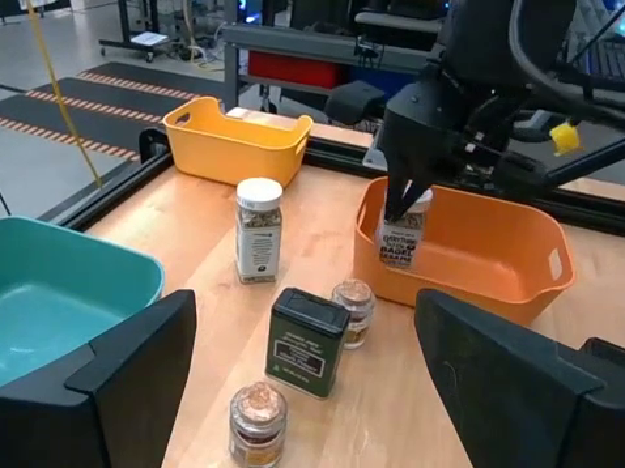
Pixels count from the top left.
Operator: Moving straight at a fixed speed, which of the white cap at [256, 190] or the small jar at [256, 404] would take the camera fewer seconds to touch?
Robot: the small jar
Operator: If the teal tray at [25, 286] were pushed a little toward the left edge of the frame, would it get farther from the centre?
Robot: yes
Operator: Cutting a taut straight cable from the camera to each object, which object, the small jar at [256, 404] or the white cap at [256, 190], gets the longer cable?
Robot: the white cap
Operator: Which of the white cap at [256, 190] or the small jar at [256, 404] has the larger y coordinate if y increases upward in the image?
Robot: the white cap
Operator: Scanning sideways across the image, starting from which edge, right or left, would the teal tray at [25, 286] turn up later?
Robot: right
